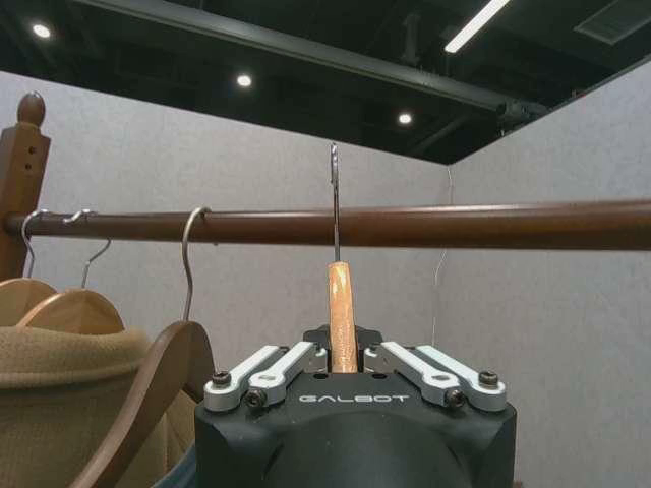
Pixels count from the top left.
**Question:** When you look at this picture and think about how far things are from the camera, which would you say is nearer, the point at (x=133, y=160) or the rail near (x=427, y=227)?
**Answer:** The rail near (x=427, y=227), it seems.

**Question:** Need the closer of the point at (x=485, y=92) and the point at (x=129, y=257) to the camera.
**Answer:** The point at (x=129, y=257) is in front.

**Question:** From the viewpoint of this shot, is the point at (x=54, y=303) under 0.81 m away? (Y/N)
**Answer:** Y

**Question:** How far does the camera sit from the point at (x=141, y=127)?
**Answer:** 1.8 m from the camera.

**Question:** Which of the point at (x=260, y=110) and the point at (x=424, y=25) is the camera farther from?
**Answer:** the point at (x=260, y=110)

